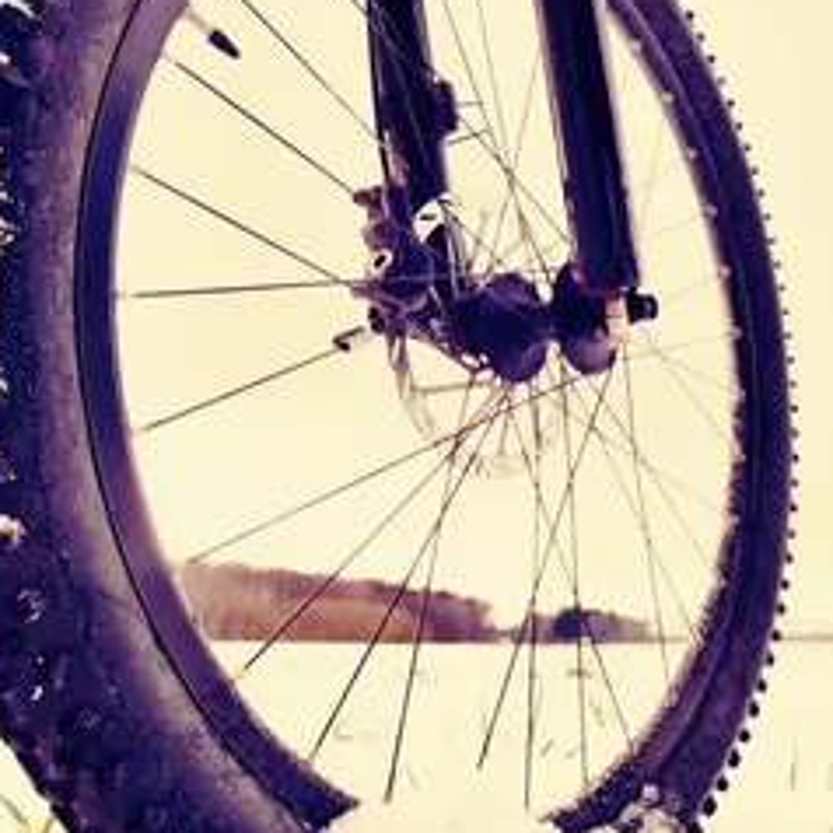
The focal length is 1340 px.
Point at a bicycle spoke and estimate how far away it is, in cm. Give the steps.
Location: (421, 635)
Edge pixels: (386, 803), (470, 386)
Size in pixels = sqrt((470 - 386)^2 + (803 - 386)^2) = 425 px
Physical size ≈ 23.5 cm
Distance from the camera = focal length * physical size / size in pixels = 1340 * 23.5 / 425 = 74.1 cm
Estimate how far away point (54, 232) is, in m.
0.505
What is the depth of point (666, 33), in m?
0.963
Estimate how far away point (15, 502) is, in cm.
47.9
